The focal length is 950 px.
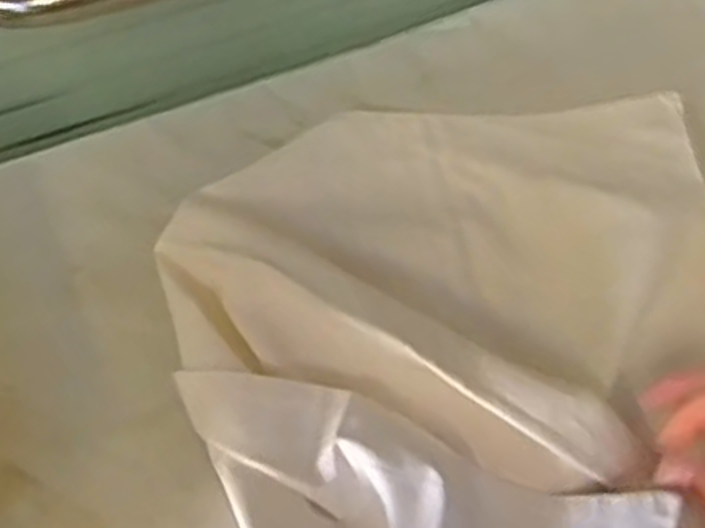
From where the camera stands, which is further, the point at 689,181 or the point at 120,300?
the point at 689,181

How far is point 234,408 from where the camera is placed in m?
0.484

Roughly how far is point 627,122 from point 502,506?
1.087ft

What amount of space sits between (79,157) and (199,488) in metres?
0.259

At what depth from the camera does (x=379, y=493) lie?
46.4 cm

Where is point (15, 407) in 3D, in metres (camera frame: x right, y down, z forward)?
(-0.188, 0.080, 0.533)

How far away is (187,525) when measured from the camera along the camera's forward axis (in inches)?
19.25

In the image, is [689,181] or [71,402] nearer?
[71,402]

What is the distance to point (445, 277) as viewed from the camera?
1.911ft

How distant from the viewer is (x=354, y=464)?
471mm

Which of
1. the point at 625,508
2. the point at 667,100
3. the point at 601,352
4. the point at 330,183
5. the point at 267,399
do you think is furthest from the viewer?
the point at 667,100

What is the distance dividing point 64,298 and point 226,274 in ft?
0.360

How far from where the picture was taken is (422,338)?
0.510m

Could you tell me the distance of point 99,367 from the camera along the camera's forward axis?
54.8 cm

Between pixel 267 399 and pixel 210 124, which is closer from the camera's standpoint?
pixel 267 399

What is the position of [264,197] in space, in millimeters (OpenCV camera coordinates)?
(-55, -41, 601)

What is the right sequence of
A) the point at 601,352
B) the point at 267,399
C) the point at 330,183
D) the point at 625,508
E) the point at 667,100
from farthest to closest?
the point at 667,100, the point at 330,183, the point at 601,352, the point at 267,399, the point at 625,508

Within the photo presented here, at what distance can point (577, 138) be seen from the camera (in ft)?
2.182

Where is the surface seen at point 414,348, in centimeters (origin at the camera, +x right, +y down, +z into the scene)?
(3.4, 4.5, 50.3)

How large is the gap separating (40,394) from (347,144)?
0.256m

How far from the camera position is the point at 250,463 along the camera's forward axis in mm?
469

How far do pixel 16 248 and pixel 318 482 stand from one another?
10.21 inches

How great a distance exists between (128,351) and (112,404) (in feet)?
0.116
